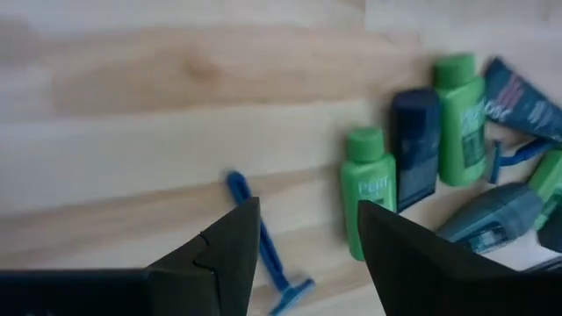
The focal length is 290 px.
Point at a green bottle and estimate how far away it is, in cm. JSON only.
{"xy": [367, 190], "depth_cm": 19.5}
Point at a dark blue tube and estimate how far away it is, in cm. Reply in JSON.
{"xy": [522, 99], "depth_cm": 22.8}
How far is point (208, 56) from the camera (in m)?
0.15
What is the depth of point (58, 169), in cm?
14.8
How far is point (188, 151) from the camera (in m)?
0.17
